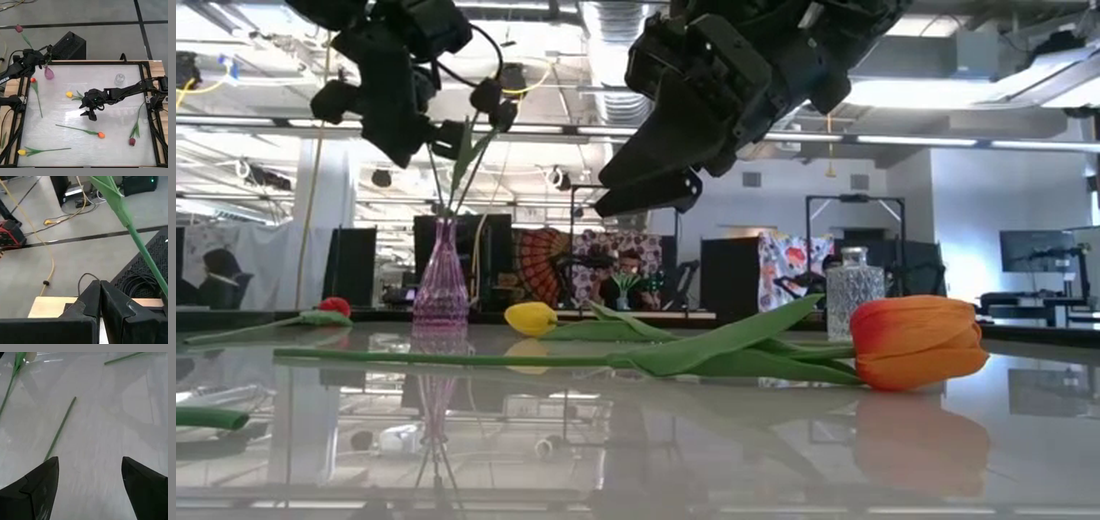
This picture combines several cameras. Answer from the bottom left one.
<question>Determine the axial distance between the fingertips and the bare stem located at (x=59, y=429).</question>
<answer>6.0 in</answer>
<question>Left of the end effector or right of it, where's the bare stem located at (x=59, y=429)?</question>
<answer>left</answer>
